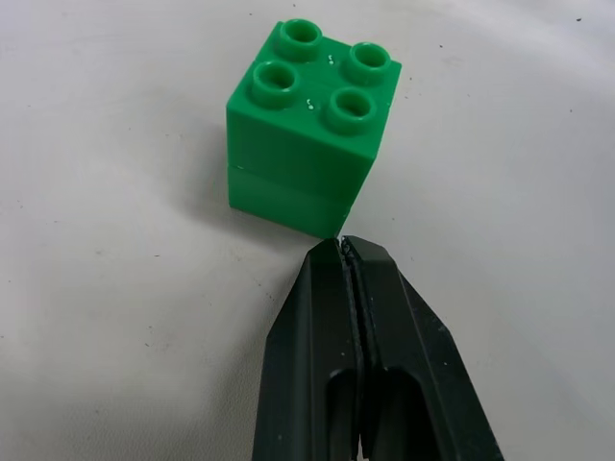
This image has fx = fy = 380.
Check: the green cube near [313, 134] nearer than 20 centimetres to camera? Yes.
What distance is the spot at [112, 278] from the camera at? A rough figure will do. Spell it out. Ten centimetres.
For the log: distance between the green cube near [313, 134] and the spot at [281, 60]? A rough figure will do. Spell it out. Two centimetres.
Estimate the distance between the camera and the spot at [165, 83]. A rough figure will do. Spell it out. Thirteen centimetres.
